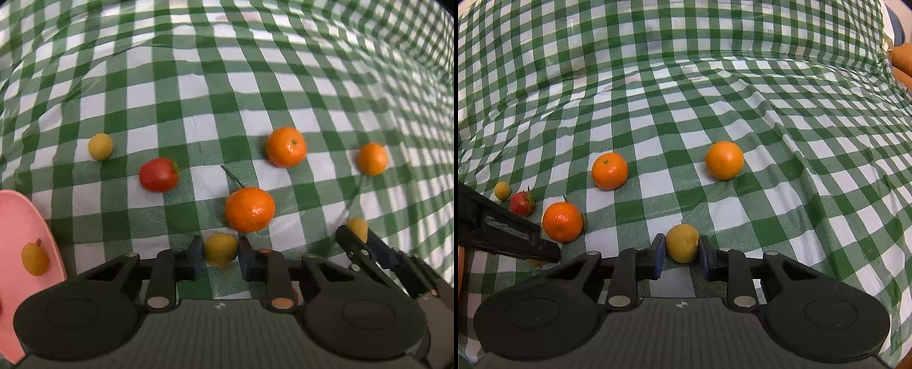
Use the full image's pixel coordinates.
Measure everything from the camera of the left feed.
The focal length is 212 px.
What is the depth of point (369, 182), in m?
0.214
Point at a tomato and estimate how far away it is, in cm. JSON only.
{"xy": [159, 175], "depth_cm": 16.9}
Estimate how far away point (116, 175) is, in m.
0.186
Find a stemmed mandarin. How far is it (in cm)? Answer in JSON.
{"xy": [250, 209], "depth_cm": 15.9}
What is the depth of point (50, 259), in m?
0.136
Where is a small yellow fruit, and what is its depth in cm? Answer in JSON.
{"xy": [221, 253], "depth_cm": 13.1}
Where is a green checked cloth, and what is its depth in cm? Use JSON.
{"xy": [198, 85], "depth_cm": 22.2}
